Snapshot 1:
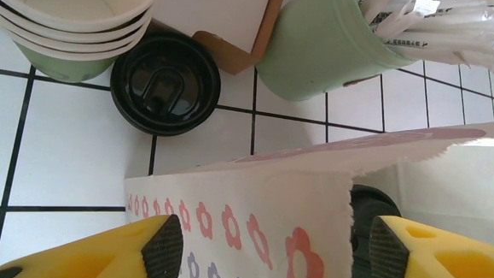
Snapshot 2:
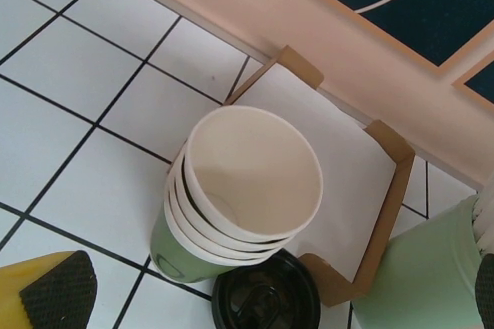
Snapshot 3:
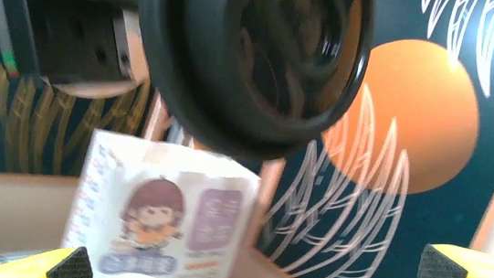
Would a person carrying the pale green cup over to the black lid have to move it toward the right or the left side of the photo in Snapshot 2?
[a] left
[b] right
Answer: [a]
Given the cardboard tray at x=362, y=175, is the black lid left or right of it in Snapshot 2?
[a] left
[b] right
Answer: [a]
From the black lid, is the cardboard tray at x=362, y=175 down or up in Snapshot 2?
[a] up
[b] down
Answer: [a]
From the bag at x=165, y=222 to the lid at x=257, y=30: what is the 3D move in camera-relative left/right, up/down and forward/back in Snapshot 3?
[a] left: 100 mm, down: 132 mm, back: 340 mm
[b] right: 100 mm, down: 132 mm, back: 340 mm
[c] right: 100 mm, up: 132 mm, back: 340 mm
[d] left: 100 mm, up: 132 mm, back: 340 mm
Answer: [c]
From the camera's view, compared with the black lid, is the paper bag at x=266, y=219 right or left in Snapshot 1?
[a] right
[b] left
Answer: [a]
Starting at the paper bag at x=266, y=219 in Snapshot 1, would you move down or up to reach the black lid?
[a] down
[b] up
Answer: [b]
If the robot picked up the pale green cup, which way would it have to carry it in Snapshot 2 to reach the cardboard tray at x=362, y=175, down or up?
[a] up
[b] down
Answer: [a]
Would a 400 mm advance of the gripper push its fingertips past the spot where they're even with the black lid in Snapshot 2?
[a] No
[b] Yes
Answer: [b]
